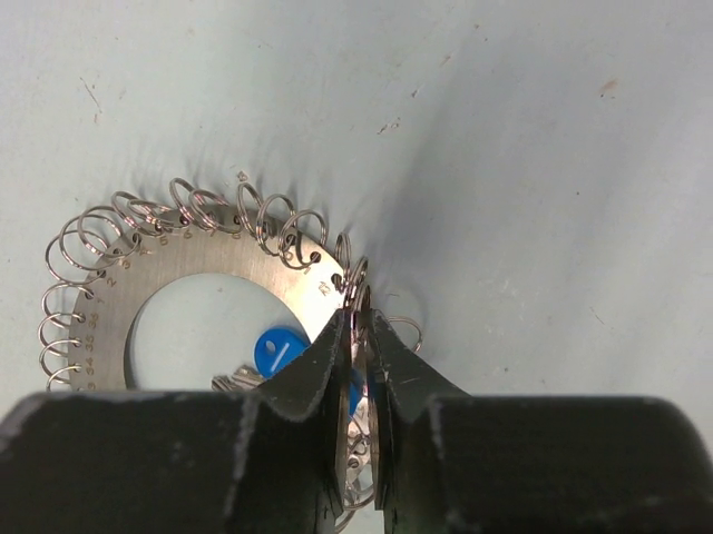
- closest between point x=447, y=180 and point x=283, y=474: point x=283, y=474
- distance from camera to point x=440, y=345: 17.2 cm
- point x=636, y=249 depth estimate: 15.7 cm
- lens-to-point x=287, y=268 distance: 17.3 cm
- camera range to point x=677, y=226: 15.3 cm
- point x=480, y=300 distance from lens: 16.7 cm
